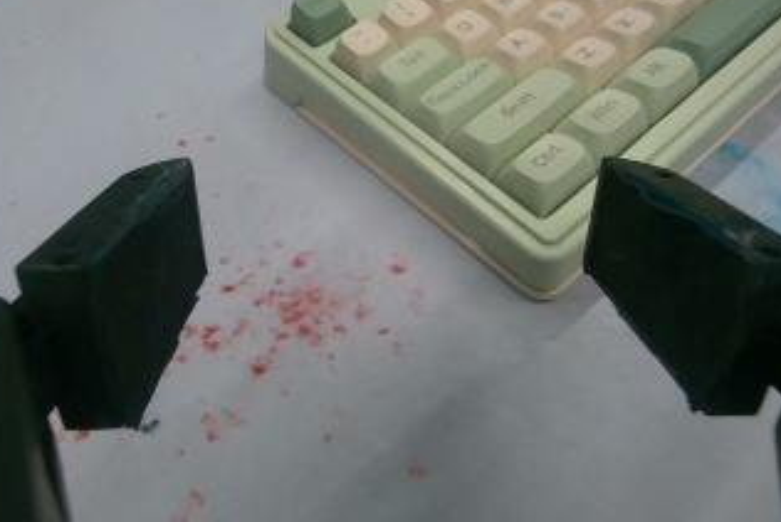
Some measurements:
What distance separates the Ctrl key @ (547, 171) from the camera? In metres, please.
0.141 metres
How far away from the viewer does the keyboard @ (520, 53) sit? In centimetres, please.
16.7 centimetres
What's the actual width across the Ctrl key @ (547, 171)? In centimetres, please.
2.3 centimetres
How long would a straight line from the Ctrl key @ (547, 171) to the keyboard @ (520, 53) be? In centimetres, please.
4.8 centimetres
